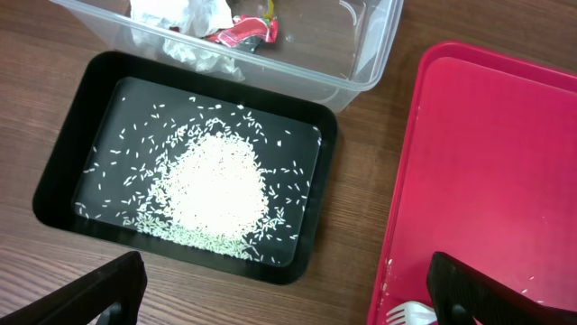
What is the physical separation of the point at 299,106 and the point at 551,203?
326mm

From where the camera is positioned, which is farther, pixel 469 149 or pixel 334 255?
pixel 469 149

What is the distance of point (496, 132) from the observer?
1.192 feet

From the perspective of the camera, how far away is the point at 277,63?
0.255 meters

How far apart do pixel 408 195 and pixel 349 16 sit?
24.0cm

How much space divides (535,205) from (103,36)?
1.778ft

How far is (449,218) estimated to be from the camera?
13.37 inches

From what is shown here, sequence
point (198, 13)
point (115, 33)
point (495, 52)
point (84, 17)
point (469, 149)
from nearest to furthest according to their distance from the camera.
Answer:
point (84, 17), point (115, 33), point (198, 13), point (469, 149), point (495, 52)

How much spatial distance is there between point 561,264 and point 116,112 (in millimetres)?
546

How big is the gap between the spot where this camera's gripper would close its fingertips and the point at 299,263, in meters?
0.222

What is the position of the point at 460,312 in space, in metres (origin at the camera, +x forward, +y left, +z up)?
(0.081, -0.048, -0.042)

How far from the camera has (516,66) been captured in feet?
1.216

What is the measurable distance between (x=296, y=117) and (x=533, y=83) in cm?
31.8

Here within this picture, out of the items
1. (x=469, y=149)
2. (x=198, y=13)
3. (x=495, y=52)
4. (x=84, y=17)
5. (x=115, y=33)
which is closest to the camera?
(x=84, y=17)

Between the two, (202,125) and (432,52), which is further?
(432,52)

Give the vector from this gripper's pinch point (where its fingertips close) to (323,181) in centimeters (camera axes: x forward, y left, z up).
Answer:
(22.6, -3.8, 1.5)

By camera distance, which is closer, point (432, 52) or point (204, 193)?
point (204, 193)

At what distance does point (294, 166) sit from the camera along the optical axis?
0.338 metres

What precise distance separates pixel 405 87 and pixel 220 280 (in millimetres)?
318

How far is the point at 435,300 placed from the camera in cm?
9.2

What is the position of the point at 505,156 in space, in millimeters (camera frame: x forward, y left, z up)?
(358, -267, 9)

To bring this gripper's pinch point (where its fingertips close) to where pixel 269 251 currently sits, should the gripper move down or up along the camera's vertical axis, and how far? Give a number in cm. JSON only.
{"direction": "down", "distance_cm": 6.2}

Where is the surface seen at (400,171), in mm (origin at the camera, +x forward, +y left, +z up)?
(341, -130, -9)

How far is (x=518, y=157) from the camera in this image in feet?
1.177

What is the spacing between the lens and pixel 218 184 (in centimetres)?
32.8

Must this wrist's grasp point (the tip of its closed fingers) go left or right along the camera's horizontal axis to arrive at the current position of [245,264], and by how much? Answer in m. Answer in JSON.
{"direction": "left", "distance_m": 0.045}

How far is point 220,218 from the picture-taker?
12.66 inches
